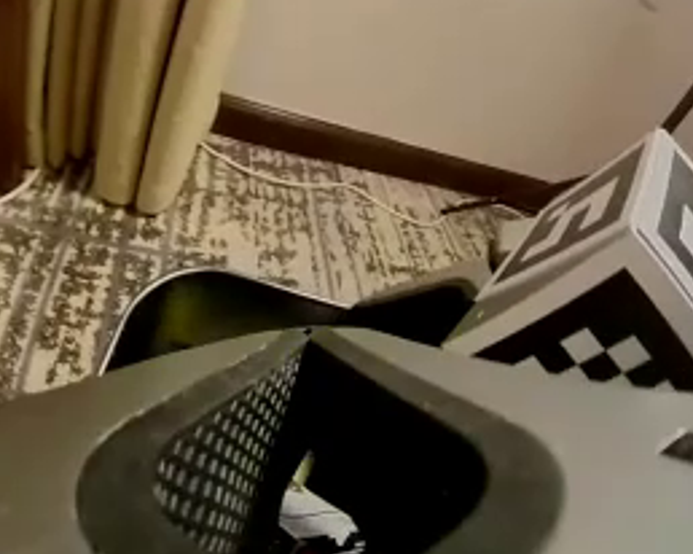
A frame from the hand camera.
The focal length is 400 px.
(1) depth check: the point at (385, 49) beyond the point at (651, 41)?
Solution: No
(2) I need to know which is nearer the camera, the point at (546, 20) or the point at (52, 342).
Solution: The point at (52, 342)
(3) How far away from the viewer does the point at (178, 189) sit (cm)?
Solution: Approximately 66.4 cm
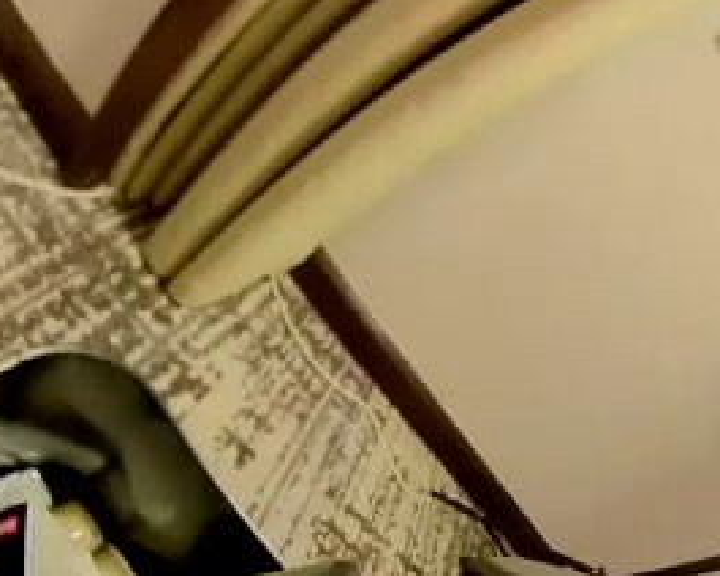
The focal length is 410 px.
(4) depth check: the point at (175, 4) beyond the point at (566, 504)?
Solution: No
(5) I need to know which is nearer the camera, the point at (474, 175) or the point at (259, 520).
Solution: The point at (259, 520)
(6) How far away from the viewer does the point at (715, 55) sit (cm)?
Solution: Approximately 47.3 cm
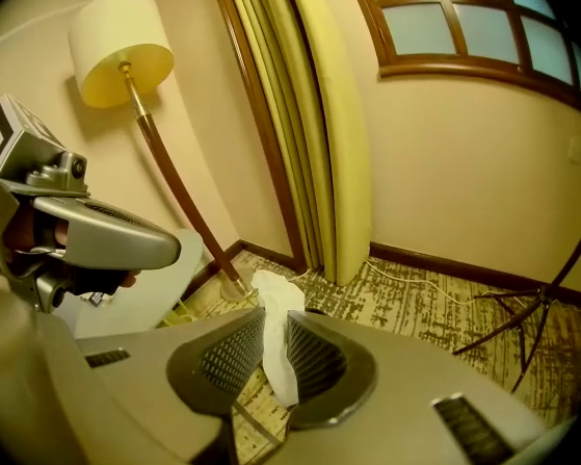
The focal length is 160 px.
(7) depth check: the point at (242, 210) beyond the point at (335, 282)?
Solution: Yes
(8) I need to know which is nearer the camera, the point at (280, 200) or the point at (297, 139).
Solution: The point at (297, 139)
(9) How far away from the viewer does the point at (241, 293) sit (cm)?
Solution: Approximately 87.9 cm
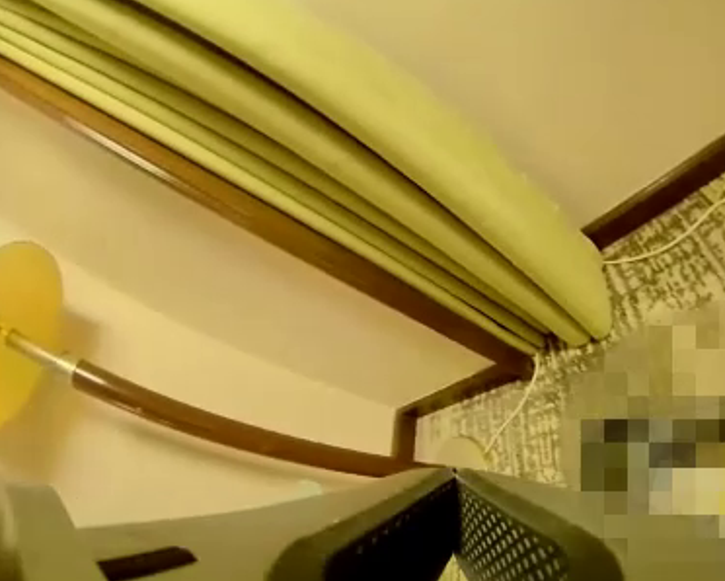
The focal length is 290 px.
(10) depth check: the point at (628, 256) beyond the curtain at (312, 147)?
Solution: Yes
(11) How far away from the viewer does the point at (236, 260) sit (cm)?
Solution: Approximately 68.2 cm
